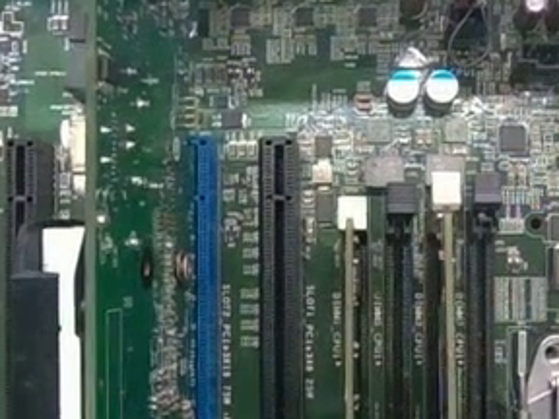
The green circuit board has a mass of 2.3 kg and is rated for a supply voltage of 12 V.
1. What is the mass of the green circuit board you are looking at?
The green circuit board has a mass of 2.3 kg.
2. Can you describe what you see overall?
You are looking down at a green circuit board covered in small electronic components. Several long slots run up and down across it, some with white or black ends. A black and white object is partly visible at the lower left.
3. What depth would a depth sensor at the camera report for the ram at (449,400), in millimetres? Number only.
168
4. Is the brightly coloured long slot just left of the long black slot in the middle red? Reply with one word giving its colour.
Blue
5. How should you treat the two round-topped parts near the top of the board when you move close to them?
Avoid bumping or pressing them.
